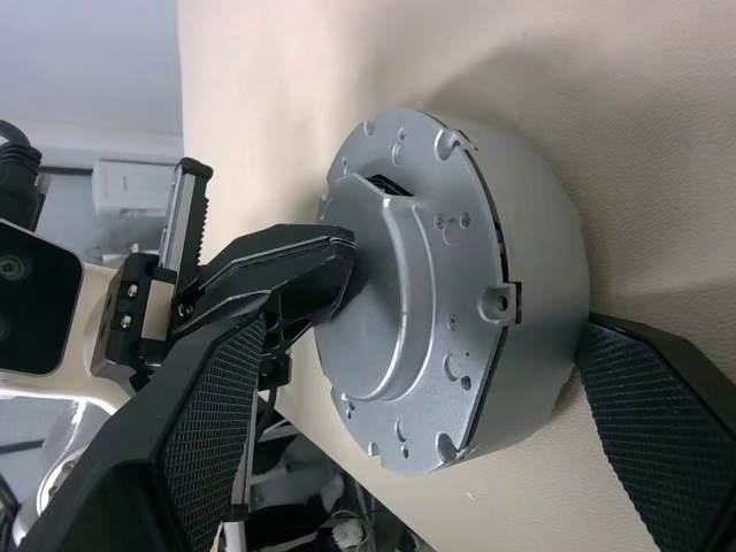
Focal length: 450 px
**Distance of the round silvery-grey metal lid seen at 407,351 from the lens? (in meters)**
approx. 0.097 m

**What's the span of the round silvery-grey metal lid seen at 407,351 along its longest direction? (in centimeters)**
approx. 8.2 cm

